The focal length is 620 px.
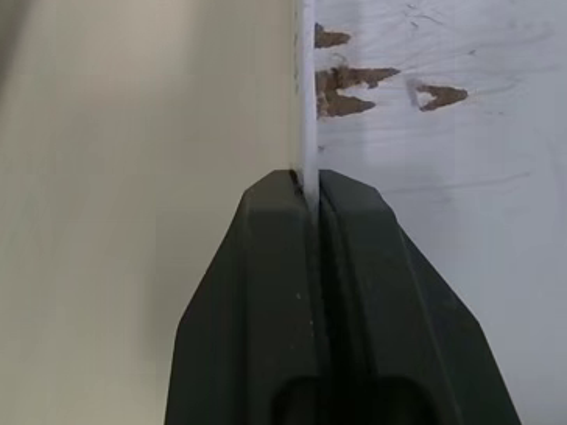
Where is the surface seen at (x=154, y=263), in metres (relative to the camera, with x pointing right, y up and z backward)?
(-0.023, -0.009, -0.108)

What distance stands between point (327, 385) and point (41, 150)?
0.070 meters

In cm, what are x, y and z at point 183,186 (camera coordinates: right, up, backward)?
(-1.8, 0.5, -10.9)

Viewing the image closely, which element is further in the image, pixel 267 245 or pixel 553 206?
pixel 553 206

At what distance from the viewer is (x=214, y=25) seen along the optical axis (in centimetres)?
11.0

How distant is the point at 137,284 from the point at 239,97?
38 millimetres

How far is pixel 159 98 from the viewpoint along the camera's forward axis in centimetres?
10.9

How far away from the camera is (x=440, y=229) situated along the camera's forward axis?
11.4 cm

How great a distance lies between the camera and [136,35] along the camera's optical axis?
11.0cm

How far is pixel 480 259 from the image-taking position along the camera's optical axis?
0.375 feet

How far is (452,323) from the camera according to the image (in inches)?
2.70

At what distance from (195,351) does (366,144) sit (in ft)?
0.201

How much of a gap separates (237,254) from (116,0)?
63 mm

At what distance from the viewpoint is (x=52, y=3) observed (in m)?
0.107

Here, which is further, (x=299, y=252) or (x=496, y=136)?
(x=496, y=136)

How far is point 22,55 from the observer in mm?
106

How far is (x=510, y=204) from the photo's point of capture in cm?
11.6

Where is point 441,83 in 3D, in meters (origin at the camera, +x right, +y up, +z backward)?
(0.030, 0.025, -0.116)

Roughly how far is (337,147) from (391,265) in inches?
1.83

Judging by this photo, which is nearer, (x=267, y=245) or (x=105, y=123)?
(x=267, y=245)
